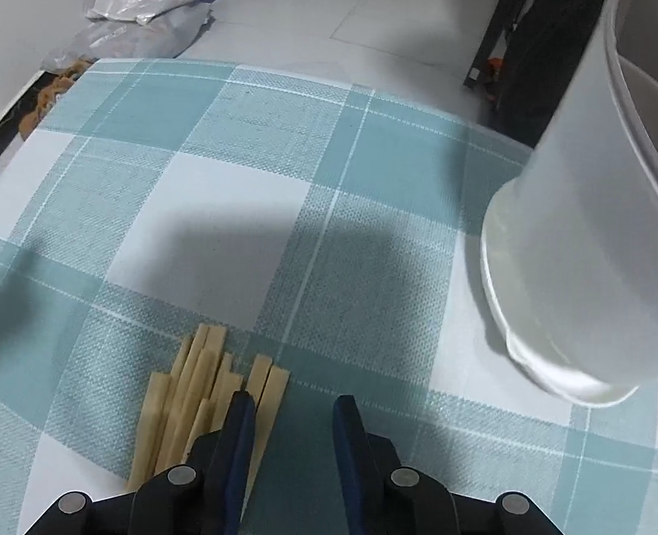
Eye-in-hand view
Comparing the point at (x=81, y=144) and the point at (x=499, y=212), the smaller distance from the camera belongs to the point at (x=499, y=212).
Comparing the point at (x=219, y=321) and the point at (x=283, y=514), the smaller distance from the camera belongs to the point at (x=283, y=514).
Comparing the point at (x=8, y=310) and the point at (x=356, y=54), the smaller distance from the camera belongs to the point at (x=8, y=310).
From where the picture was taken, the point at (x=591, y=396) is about 120 millimetres away.
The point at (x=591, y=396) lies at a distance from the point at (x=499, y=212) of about 87 millimetres.
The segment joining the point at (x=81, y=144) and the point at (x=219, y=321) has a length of 139 millimetres.
